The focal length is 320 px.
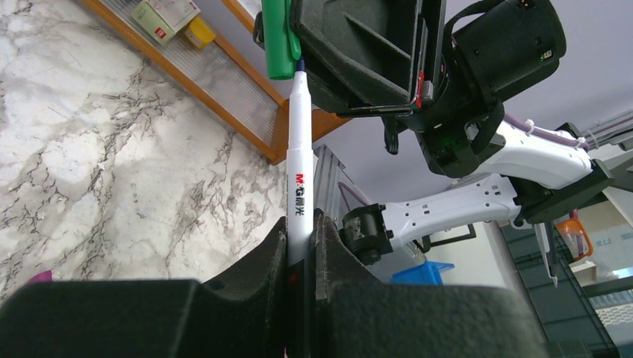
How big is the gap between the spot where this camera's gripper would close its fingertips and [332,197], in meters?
0.59

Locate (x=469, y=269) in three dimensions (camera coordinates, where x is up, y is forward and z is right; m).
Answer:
(-0.656, 2.437, 1.132)

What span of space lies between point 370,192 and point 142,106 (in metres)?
0.62

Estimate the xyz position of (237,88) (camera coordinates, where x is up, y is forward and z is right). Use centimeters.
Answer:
(17.7, 60.4, -15.5)

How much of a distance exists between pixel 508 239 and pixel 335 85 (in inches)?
109.26

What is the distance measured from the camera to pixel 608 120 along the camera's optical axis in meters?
0.67

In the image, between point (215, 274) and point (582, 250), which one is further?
point (582, 250)

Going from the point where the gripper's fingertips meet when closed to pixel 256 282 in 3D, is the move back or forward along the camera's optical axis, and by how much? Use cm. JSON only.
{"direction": "back", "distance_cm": 7.5}

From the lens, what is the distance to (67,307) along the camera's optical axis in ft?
0.10

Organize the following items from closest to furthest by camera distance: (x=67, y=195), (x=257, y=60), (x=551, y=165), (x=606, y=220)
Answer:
(x=67, y=195)
(x=551, y=165)
(x=257, y=60)
(x=606, y=220)

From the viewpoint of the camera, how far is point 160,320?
3.1cm

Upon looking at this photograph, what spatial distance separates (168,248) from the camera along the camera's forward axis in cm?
36.4

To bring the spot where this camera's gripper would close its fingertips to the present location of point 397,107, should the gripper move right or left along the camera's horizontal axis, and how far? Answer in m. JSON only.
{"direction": "right", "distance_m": 0.050}

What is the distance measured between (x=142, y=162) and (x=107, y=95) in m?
0.09

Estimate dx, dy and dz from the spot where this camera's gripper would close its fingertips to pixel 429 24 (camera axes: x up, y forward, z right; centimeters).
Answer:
(11.0, 3.6, 7.1)

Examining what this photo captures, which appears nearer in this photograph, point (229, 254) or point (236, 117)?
point (229, 254)

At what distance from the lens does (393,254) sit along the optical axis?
0.79 metres

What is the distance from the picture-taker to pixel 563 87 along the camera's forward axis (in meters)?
0.64

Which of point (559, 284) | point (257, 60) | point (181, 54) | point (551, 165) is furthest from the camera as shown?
point (559, 284)

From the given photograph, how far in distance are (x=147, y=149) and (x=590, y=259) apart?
2.80 meters

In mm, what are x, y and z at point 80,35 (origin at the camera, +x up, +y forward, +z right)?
(179, 388, -290)

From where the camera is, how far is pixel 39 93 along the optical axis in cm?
32.3

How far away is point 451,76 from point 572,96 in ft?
1.90

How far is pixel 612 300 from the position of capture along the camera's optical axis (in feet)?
6.49

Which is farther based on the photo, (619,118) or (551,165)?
(619,118)

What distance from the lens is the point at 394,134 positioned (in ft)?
0.98

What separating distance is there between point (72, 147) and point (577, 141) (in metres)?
0.59
